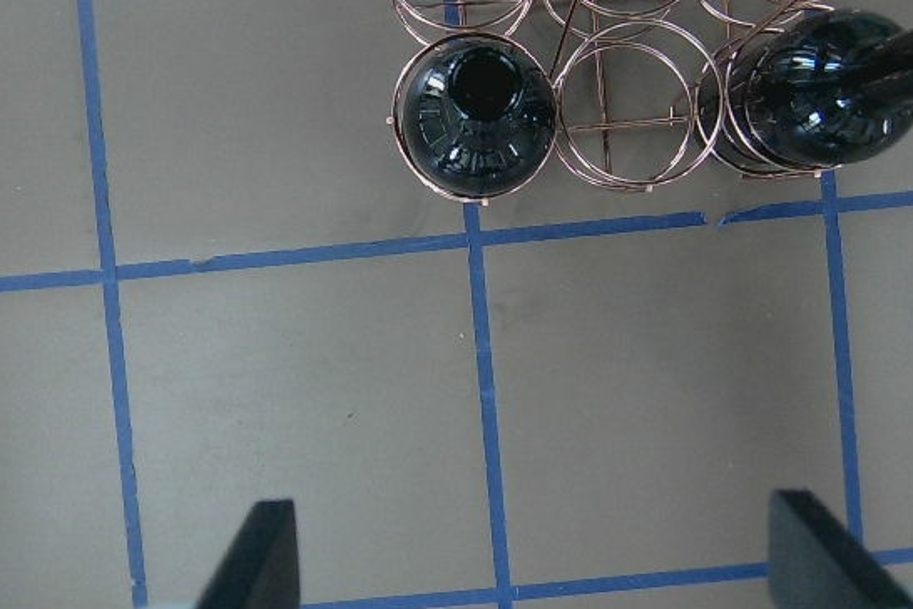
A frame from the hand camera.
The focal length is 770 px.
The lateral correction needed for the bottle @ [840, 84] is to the right.
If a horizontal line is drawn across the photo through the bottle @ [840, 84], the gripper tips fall below it.
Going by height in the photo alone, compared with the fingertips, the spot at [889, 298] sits higher.
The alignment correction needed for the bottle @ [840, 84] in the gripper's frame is 15 cm to the right and 10 cm up.
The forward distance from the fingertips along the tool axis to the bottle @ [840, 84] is 18 cm.
